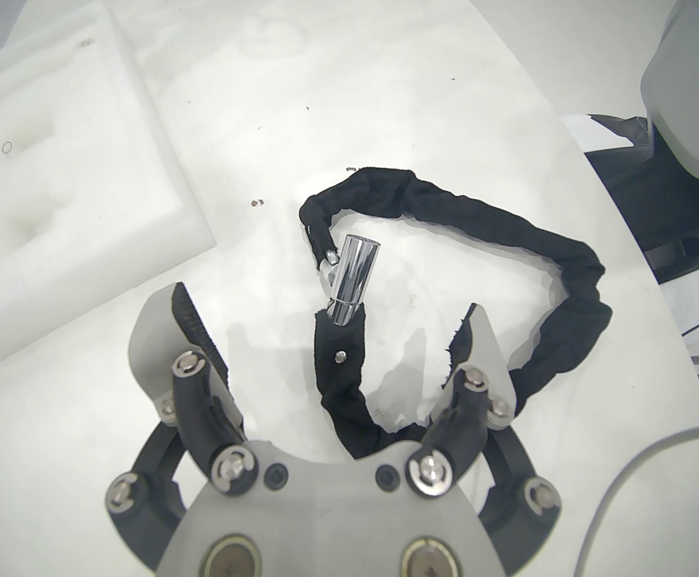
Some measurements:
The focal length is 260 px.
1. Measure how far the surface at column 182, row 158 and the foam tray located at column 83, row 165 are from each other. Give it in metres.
0.069
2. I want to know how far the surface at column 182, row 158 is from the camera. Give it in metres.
0.213
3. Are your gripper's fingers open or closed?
Open
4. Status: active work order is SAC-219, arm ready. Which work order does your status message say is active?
SAC-219
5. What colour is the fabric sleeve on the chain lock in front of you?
Black
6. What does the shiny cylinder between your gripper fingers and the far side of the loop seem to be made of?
Polished metal
